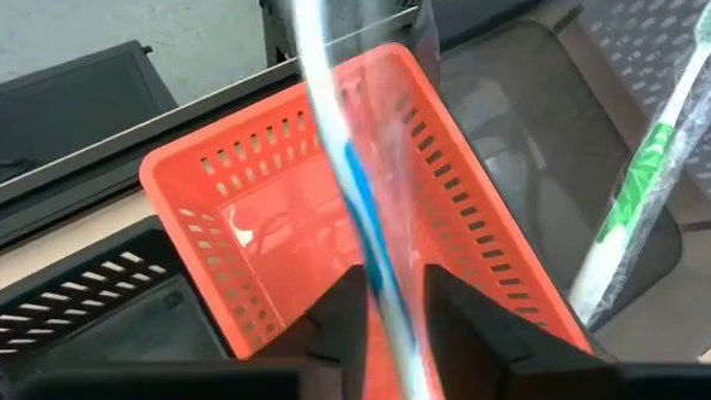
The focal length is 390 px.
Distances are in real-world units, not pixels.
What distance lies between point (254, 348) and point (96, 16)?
1.281 meters

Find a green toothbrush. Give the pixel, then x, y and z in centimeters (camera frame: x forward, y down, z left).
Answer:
(635, 181), at (17.9, -0.8, -12.9)

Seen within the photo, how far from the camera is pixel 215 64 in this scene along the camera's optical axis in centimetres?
109.9

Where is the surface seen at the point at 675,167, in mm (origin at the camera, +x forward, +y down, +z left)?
(174, -15, -144)

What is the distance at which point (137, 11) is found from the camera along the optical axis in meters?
1.092

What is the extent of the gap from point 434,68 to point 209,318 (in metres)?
0.146

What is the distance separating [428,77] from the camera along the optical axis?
158 mm

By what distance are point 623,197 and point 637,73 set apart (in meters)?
0.088

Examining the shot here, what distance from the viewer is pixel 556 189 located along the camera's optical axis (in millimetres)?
222

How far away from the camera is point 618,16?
218mm

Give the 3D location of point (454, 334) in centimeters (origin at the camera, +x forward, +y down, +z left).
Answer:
(8.0, 2.8, -2.0)

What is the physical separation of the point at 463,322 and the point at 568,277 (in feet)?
0.557

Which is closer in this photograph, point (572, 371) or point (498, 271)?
point (572, 371)

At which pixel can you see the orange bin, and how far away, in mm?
(330, 218), 196 mm

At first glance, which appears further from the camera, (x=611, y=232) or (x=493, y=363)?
(x=611, y=232)

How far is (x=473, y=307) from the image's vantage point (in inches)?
3.04

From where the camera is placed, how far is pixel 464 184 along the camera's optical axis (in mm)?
163

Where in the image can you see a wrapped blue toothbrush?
(352,193)

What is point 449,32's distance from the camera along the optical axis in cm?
20.3

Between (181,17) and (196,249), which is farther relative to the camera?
(181,17)
